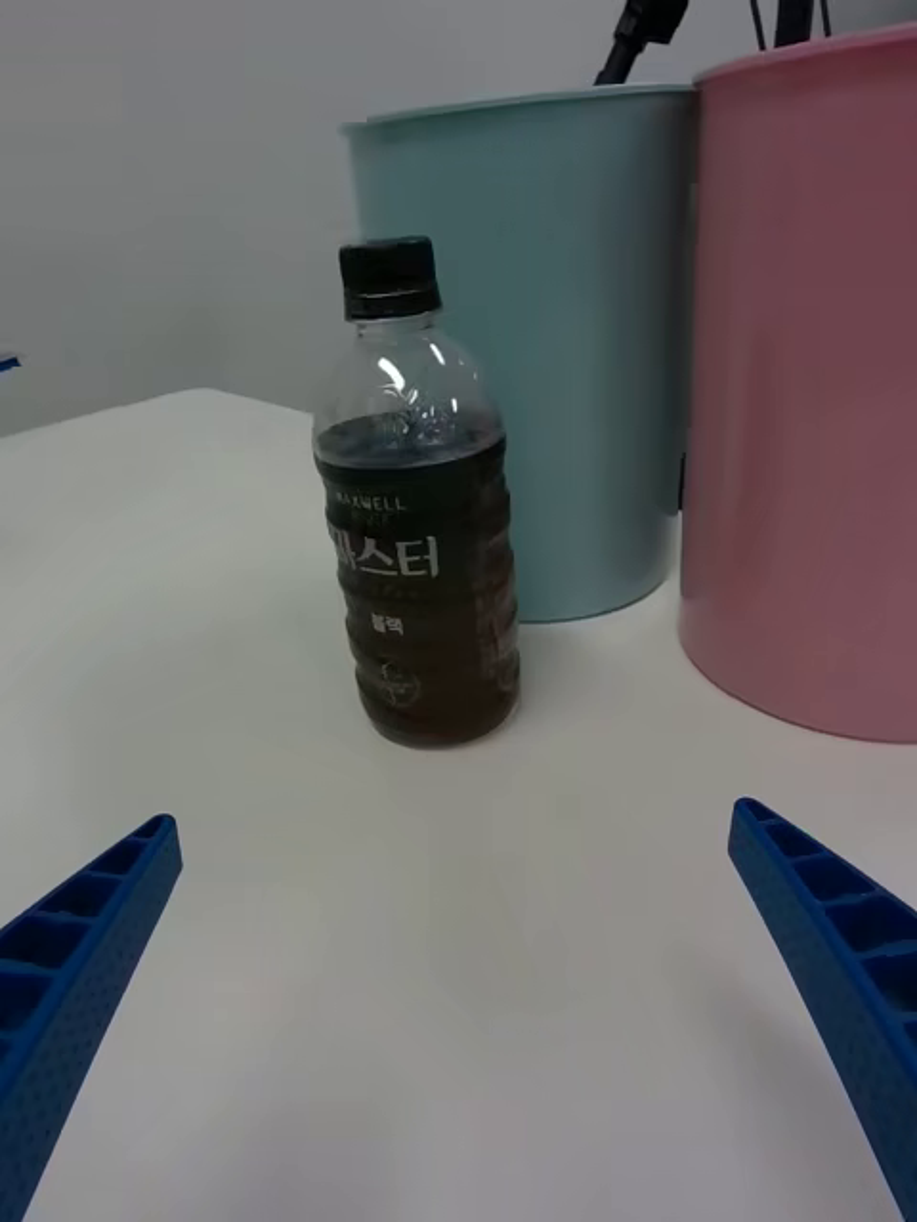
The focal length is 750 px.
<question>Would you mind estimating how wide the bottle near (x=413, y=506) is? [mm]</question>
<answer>About 64 millimetres.</answer>
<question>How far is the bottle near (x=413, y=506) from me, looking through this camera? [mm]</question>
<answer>The depth is 245 millimetres.</answer>
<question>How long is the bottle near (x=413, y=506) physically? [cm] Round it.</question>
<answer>It comes to about 18 centimetres.</answer>
